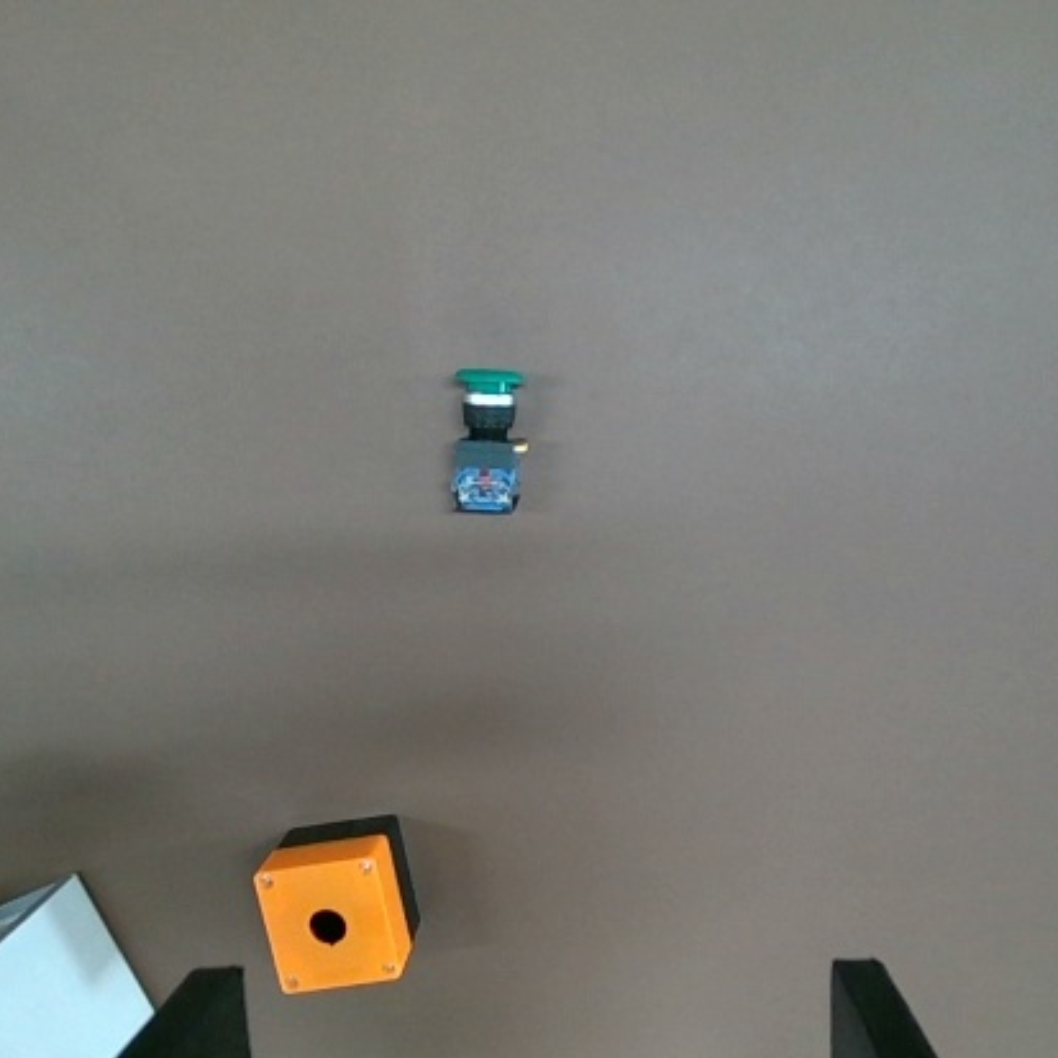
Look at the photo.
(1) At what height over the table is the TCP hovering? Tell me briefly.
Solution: The tips are 43.3 cm up.
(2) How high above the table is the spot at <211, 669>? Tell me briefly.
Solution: Its height is 0.0 cm.
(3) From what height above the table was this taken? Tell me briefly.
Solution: It's 58.1 cm up.
